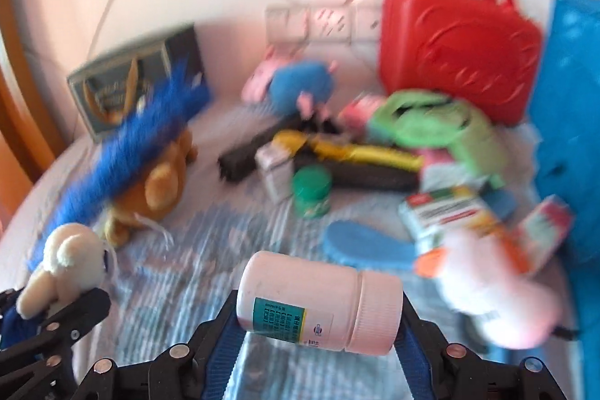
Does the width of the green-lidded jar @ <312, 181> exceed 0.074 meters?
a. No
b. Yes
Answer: a.
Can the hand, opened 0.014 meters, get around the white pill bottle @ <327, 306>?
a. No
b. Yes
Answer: a.
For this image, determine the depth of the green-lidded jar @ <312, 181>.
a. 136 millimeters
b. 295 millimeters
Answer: b.
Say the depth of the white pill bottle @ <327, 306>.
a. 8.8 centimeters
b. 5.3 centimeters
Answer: a.
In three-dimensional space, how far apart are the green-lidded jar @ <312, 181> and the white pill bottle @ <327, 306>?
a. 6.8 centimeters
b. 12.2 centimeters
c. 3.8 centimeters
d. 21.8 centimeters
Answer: d.
